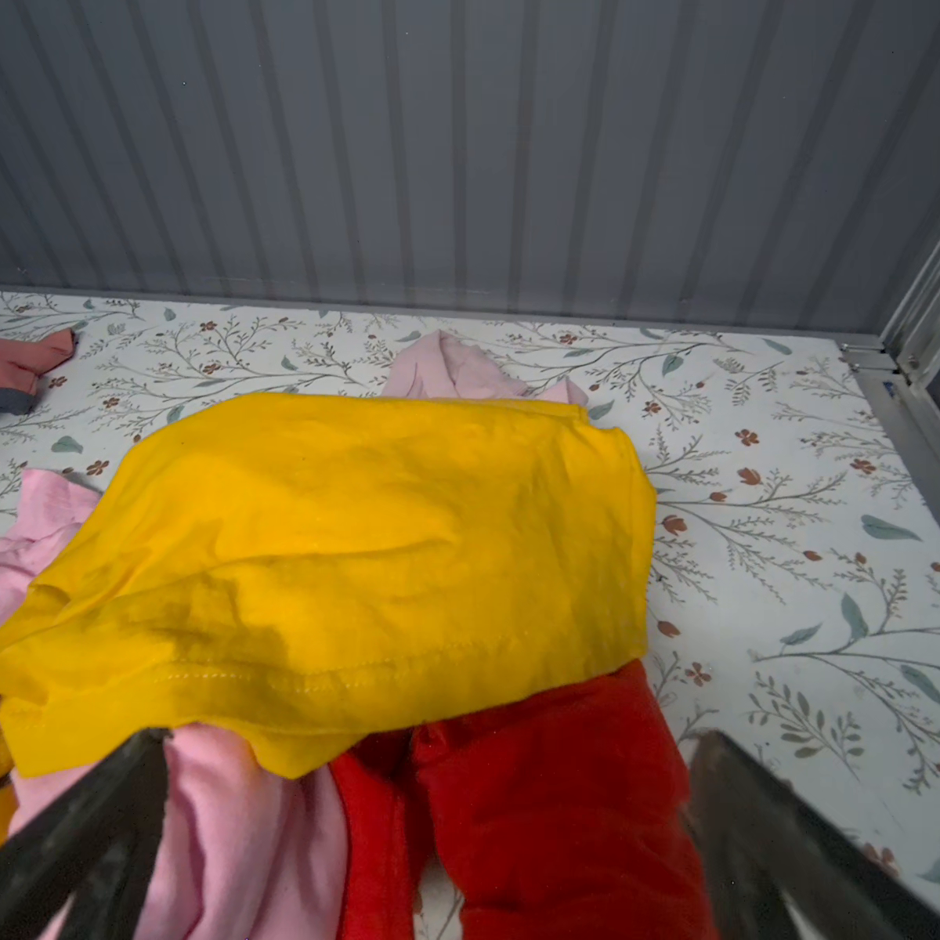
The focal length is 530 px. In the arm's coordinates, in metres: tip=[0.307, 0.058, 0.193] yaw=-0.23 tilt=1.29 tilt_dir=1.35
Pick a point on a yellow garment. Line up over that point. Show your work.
Yellow garment: at (334, 569)
Going straight down, the gripper lands at: (442, 932)
Offset right in the picture ~ -0.038 m
Offset up in the picture ~ 0.086 m
Picture right, in the arm's axes = (cos(yaw), sin(yaw)) = (cos(-0.23), sin(-0.23)) = (0.974, -0.228)
Picture up, in the arm's axes = (-sin(yaw), cos(yaw)) = (0.228, 0.974)
Move = offset right * picture right + offset up * picture up = -0.038 * (0.974, -0.228) + 0.086 * (0.228, 0.974) = (-0.017, 0.092) m
Goal = tip + move = (0.307, 0.058) + (-0.017, 0.092) = (0.290, 0.150) m
Length of the move = sqrt((-0.017)**2 + 0.092**2) = 0.094 m
Lined up already (within 0.02 m)? 0.094 >= 0.02, so no
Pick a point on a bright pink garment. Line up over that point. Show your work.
Bright pink garment: at (250, 866)
Going straight down, the gripper lands at: (442, 932)
Offset right in the picture ~ -0.055 m
Offset up in the picture ~ 0.003 m
Picture right, in the arm's axes = (cos(yaw), sin(yaw)) = (cos(-0.23), sin(-0.23)) = (0.974, -0.228)
Picture up, in the arm's axes = (-sin(yaw), cos(yaw)) = (0.228, 0.974)
Move = offset right * picture right + offset up * picture up = -0.055 * (0.974, -0.228) + 0.003 * (0.228, 0.974) = (-0.053, 0.015) m
Goal = tip + move = (0.307, 0.058) + (-0.053, 0.015) = (0.254, 0.073) m
Length of the move = sqrt((-0.053)**2 + 0.015**2) = 0.055 m
Lined up already (within 0.02 m)? 0.055 >= 0.02, so no
